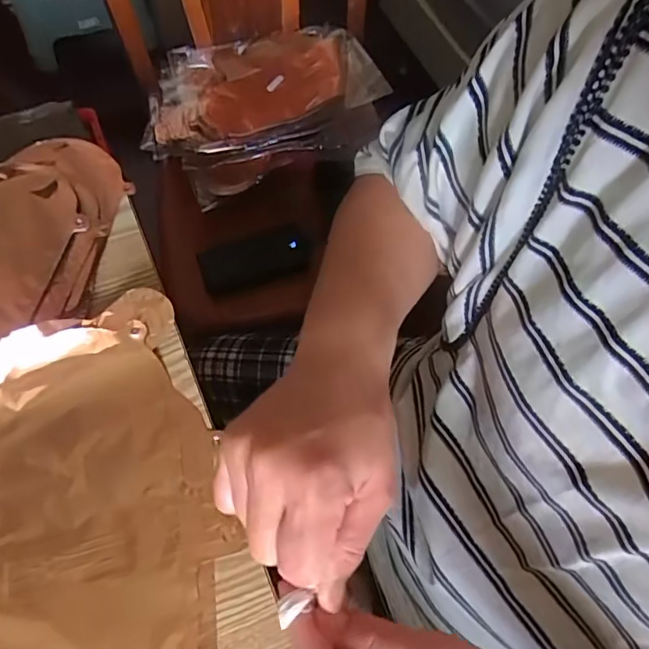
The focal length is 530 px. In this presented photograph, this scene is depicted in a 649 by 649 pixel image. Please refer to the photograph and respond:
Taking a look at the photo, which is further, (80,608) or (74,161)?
(74,161)

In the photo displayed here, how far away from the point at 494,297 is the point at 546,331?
0.172ft

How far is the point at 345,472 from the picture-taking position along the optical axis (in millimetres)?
230

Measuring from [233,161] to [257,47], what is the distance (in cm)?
23.2

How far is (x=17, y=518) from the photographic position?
12.50 inches

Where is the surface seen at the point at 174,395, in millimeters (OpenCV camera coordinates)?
(-100, 47, 352)

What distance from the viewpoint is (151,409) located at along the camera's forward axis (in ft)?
1.133

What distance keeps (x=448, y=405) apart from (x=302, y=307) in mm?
447

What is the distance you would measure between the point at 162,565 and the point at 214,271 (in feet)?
1.842

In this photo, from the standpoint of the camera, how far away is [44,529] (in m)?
0.315

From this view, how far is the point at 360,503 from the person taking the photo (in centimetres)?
24.4

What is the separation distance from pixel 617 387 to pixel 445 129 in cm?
16.7

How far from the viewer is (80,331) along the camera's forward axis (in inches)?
13.97

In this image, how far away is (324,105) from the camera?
80.5 centimetres

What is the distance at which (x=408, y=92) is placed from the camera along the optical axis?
196.9cm

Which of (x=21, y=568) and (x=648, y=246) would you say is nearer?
(x=648, y=246)

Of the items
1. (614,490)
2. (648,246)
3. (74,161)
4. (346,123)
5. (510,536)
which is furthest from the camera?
(346,123)

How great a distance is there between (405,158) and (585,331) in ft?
0.517

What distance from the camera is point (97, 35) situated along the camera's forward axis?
1.760m

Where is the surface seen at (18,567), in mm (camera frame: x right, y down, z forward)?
(-177, 141, 306)

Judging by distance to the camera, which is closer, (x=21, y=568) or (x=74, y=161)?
(x=21, y=568)

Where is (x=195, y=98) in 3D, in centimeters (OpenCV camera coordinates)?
(-20.2, -35.4, 82.7)

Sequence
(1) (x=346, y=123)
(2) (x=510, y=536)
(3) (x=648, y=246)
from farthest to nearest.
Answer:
(1) (x=346, y=123), (2) (x=510, y=536), (3) (x=648, y=246)
